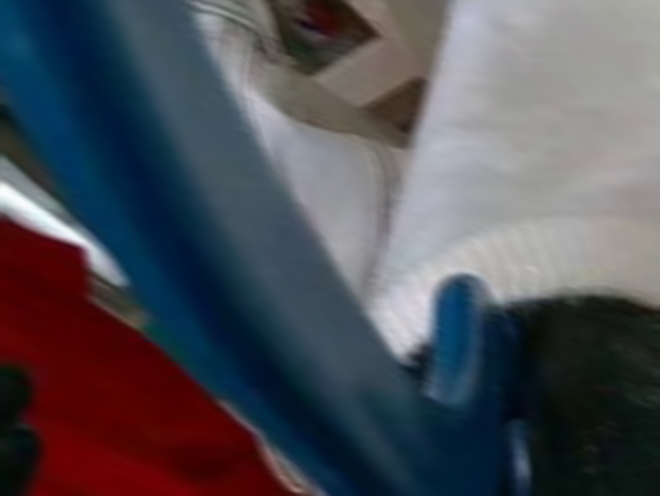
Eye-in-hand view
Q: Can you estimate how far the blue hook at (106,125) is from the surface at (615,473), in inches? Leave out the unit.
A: 1.5
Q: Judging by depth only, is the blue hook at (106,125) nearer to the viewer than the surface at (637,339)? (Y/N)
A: Y
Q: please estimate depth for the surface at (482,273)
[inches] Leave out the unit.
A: 3.1
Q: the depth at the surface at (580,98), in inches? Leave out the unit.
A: 4.9
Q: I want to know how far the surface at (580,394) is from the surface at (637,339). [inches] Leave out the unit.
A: 0.3
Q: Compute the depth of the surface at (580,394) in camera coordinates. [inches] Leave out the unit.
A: 2.6
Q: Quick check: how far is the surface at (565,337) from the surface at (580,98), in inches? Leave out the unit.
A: 2.3
